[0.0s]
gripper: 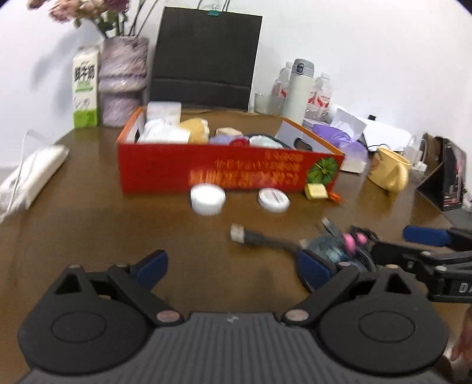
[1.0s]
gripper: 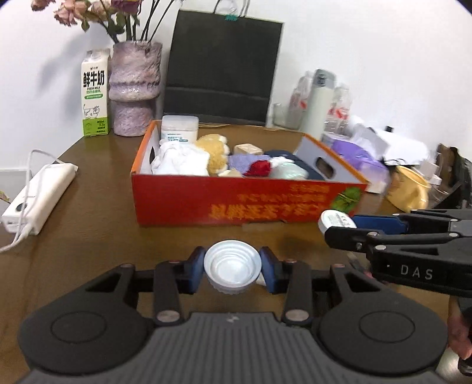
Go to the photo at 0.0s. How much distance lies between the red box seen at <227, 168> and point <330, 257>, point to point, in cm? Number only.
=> 16
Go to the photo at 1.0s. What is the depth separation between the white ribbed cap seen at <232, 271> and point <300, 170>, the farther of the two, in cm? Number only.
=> 18
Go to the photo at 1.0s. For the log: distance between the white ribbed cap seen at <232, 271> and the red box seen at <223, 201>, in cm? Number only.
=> 13
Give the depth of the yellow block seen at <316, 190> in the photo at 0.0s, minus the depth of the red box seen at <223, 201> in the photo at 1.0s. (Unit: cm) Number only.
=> 7
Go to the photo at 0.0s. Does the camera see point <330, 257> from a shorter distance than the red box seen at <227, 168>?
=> yes
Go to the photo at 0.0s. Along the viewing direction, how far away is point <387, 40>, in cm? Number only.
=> 56
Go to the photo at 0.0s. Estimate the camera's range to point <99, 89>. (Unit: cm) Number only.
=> 44
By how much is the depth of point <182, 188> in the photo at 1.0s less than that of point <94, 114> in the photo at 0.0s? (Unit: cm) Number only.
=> 25
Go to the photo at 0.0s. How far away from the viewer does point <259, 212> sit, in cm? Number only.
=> 27
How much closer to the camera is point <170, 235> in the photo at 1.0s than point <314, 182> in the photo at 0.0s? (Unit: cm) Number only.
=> 8
